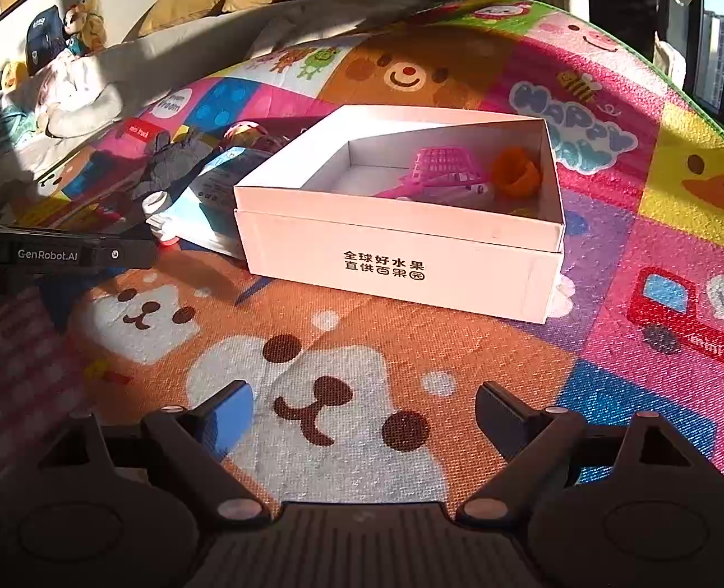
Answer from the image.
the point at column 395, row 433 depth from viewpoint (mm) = 188
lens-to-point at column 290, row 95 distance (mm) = 492
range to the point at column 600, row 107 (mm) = 375
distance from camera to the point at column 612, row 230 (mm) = 303
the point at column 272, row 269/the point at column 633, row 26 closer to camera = point at column 272, row 269
